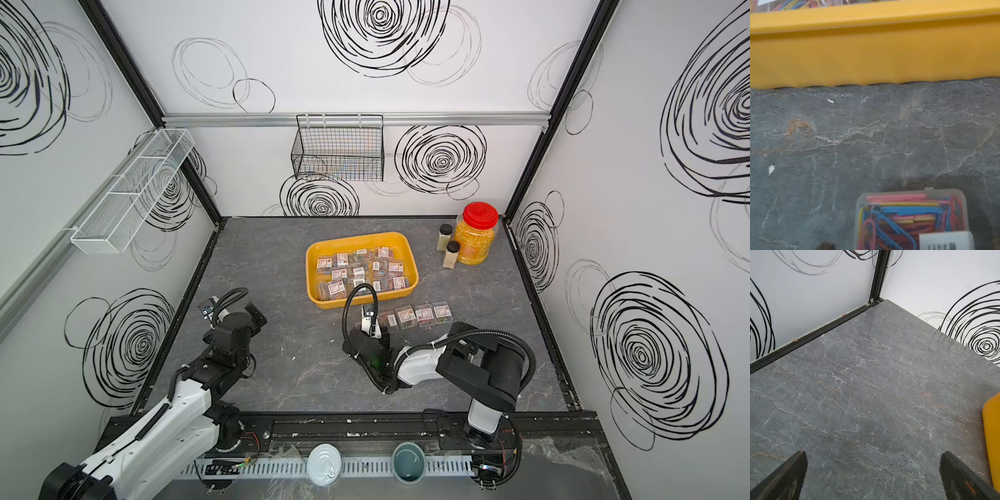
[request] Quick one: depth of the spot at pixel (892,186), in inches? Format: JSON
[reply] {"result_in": 5.6}
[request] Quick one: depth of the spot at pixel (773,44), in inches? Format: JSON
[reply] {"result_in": 5.2}
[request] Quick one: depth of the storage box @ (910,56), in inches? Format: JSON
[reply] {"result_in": 5.1}
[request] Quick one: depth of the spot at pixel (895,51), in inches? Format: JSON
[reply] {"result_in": 5.0}
